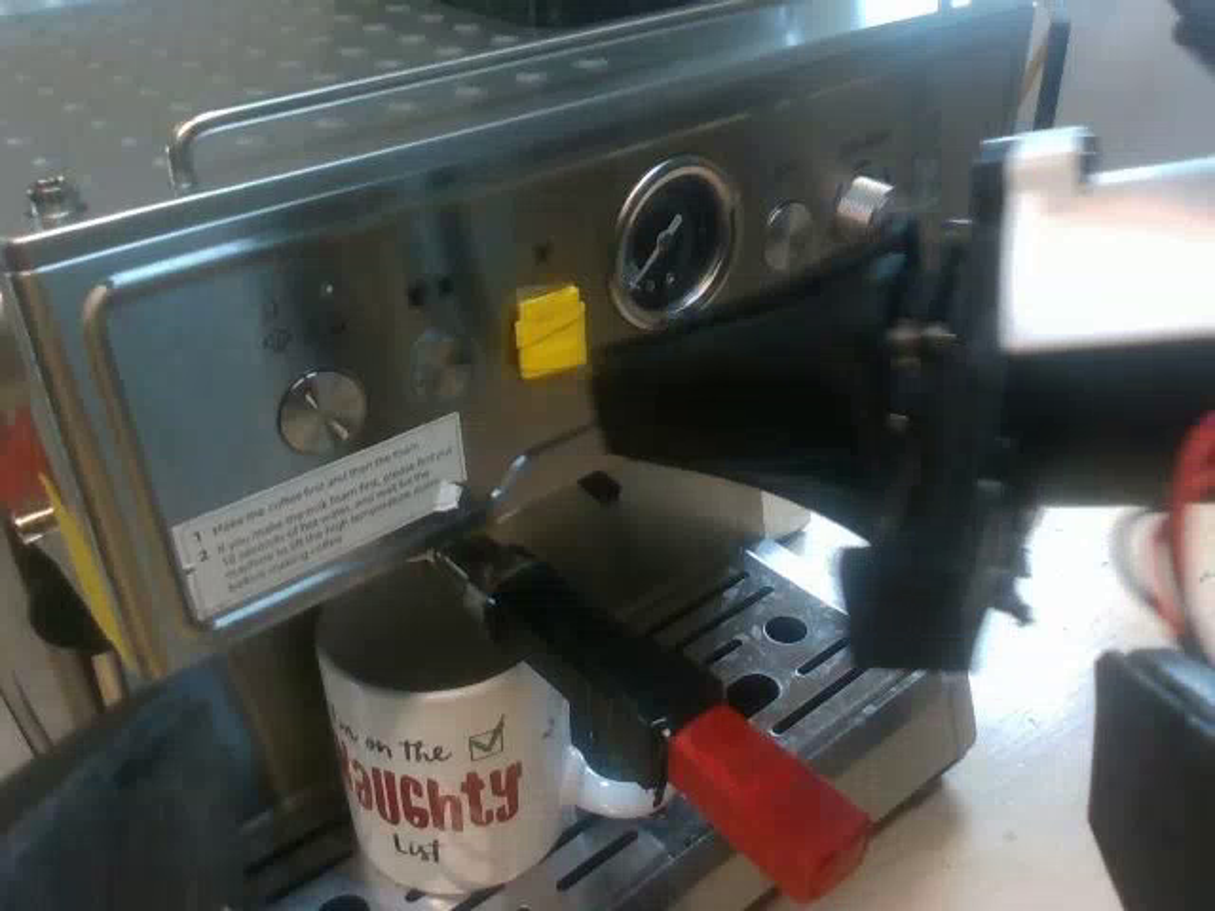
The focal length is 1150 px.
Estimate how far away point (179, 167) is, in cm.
21.3
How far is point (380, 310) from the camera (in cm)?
24.2
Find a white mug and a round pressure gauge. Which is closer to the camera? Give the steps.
White mug: at (466, 773), depth ≈ 36.4 cm
Round pressure gauge: at (676, 219), depth ≈ 29.0 cm
Comparison: 29.0 < 36.4
Closer: round pressure gauge
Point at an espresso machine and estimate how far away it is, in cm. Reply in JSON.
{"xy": [306, 327], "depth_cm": 23.2}
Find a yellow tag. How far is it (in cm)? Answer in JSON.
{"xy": [86, 568], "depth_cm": 24.1}
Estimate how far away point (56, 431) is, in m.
0.213
